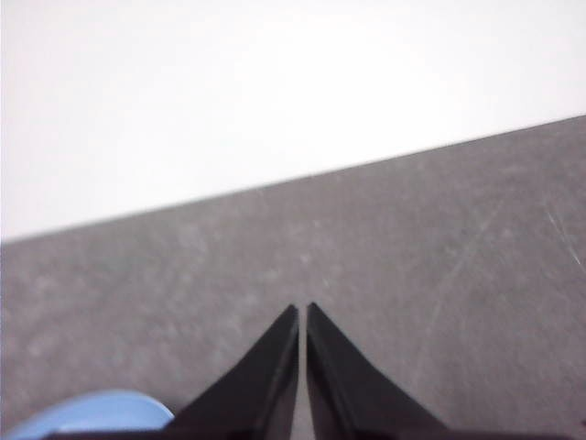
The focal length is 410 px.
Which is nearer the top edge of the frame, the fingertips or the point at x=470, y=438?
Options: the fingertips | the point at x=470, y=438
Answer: the fingertips
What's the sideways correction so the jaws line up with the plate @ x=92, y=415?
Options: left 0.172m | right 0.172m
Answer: left 0.172m
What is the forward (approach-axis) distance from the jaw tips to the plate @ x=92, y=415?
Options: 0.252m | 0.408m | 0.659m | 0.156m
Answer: 0.156m
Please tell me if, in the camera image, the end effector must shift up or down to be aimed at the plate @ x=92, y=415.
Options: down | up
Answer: down
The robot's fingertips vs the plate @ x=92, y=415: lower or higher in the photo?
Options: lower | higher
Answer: higher
